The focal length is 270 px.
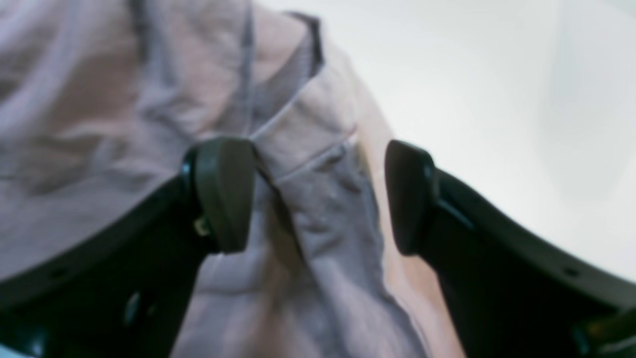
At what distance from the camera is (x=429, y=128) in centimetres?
15.9

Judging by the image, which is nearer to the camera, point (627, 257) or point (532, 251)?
point (532, 251)

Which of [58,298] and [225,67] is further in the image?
[225,67]

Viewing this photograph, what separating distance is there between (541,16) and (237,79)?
0.682 feet

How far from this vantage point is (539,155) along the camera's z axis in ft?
0.554

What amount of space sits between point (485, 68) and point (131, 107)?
0.654ft

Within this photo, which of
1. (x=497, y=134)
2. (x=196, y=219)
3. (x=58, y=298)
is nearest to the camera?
(x=58, y=298)

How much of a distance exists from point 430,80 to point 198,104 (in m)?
0.130

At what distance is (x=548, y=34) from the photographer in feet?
0.596

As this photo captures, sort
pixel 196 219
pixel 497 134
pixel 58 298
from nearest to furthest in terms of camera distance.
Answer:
pixel 58 298 → pixel 196 219 → pixel 497 134

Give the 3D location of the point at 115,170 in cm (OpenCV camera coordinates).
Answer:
(-9.0, -0.4, 12.0)

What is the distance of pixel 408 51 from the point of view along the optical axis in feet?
0.535

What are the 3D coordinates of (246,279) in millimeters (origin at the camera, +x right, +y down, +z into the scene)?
(-32, 44, 121)

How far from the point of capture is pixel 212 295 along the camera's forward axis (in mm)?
120

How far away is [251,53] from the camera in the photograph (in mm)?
128

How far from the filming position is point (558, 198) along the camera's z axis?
0.167 metres

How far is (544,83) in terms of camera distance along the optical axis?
0.578 ft

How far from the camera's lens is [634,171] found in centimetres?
17.9

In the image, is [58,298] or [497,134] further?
[497,134]

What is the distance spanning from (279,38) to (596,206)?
21.8 cm

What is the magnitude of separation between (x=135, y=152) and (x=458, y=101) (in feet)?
0.576

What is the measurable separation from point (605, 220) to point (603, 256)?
23 mm

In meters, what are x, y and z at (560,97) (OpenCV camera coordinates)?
(0.158, -0.054, 0.177)
